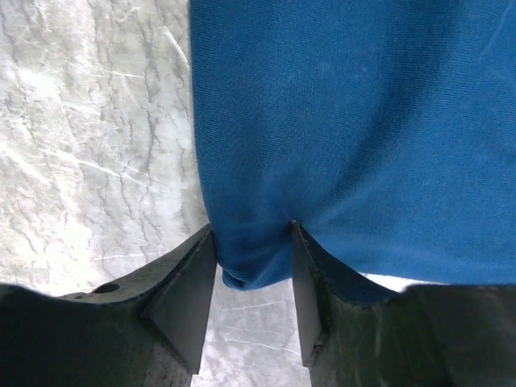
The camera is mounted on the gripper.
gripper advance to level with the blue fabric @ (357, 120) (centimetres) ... 2
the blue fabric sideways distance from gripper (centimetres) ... 4 right
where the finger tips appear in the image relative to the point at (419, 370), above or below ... above
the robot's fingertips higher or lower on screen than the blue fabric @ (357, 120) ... lower
